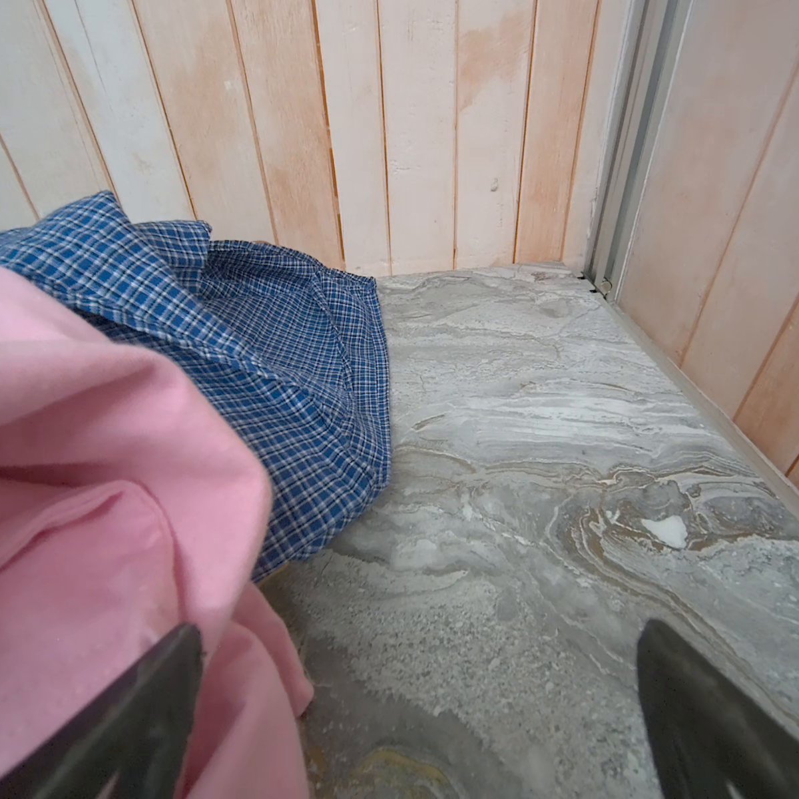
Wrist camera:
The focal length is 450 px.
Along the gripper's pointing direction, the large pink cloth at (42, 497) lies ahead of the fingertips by 0.7 in.
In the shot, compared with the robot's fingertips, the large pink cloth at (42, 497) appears higher.
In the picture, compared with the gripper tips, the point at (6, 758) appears lower.
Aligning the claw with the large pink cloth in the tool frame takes 3.3 in left and 0.9 in up.
